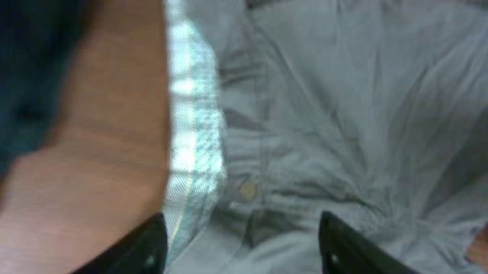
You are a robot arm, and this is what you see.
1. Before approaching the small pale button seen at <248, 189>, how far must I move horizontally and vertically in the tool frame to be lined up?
right 0.1 inches, down 3.3 inches
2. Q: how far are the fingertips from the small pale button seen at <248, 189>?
6.0 inches
